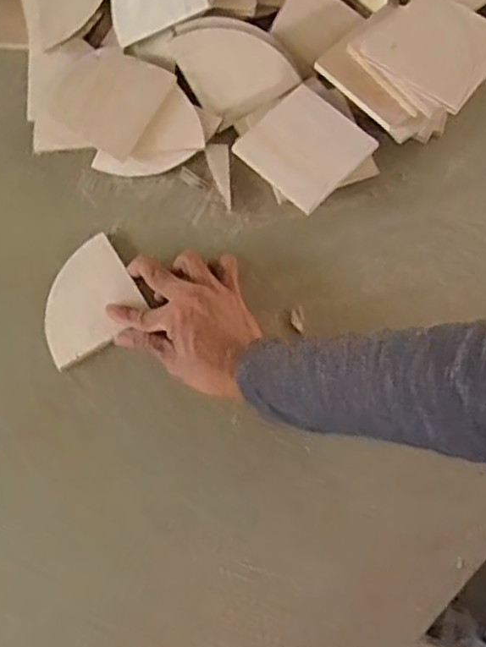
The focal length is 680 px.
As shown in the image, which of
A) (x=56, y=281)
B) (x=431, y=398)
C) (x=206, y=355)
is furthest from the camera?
(x=56, y=281)

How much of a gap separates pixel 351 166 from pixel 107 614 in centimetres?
44.9

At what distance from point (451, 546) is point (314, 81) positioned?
45.5cm

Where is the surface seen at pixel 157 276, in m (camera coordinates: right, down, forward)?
(-0.077, -0.042, 0.610)

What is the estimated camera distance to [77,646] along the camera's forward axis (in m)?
0.555

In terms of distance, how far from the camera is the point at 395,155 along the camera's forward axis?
66.8cm

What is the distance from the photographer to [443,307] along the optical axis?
0.645 m

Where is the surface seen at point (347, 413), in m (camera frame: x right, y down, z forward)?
(0.074, 0.064, 0.485)

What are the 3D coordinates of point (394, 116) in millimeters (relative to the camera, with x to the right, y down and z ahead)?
(143, -196, 636)

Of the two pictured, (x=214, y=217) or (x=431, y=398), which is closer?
(x=431, y=398)

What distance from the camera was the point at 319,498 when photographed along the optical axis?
0.589m

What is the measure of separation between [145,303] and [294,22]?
31.6cm

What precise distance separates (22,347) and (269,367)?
24.6cm

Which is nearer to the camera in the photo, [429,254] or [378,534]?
[378,534]

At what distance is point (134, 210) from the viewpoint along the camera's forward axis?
664 millimetres

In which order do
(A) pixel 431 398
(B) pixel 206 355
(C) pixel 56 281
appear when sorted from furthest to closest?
(C) pixel 56 281 > (B) pixel 206 355 > (A) pixel 431 398

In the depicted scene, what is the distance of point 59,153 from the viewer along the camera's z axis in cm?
68.3

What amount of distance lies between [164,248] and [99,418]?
171 millimetres

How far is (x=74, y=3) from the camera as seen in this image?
2.150 ft

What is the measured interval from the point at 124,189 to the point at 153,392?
206 mm

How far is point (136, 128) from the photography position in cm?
65.3

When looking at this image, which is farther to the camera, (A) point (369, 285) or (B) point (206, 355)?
(A) point (369, 285)

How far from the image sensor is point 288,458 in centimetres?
59.7
